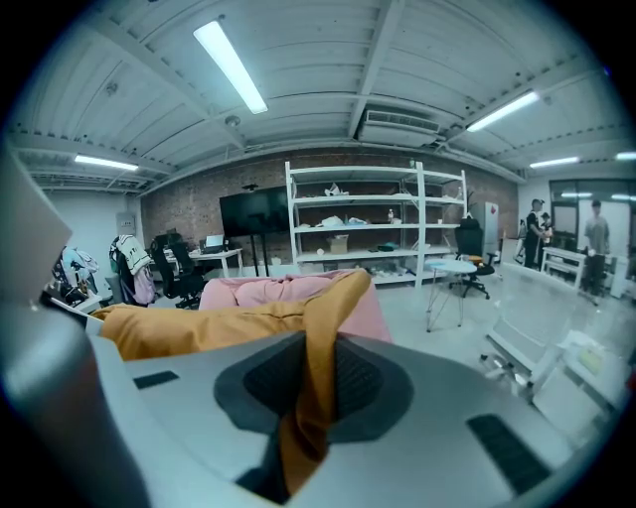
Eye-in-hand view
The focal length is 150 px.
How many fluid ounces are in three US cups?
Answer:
Three US cups equal 24 US fluid ounces.
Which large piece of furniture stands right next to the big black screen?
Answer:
The white shelving unit
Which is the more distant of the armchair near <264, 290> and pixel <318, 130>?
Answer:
Pixel <318, 130>.
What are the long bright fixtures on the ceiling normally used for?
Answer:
Lighting the room
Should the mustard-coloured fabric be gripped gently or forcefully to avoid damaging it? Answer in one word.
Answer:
Gently
